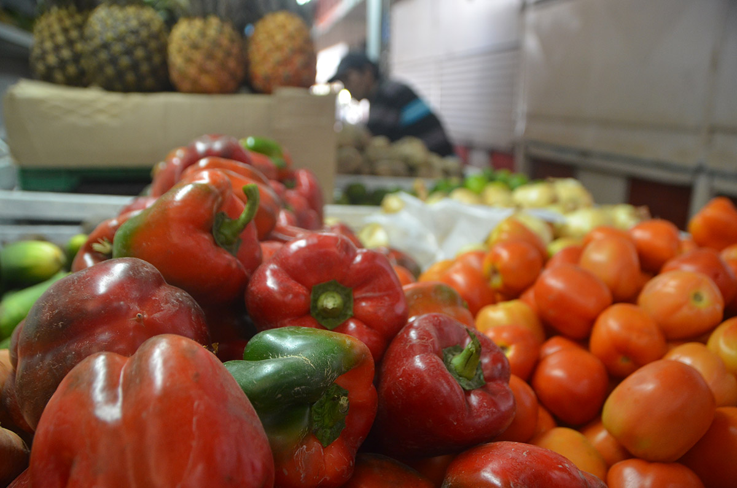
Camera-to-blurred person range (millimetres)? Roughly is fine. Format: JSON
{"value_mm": 2892}
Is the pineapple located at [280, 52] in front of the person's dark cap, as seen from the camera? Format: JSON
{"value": true}
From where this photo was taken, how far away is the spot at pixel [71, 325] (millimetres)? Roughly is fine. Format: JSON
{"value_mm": 551}
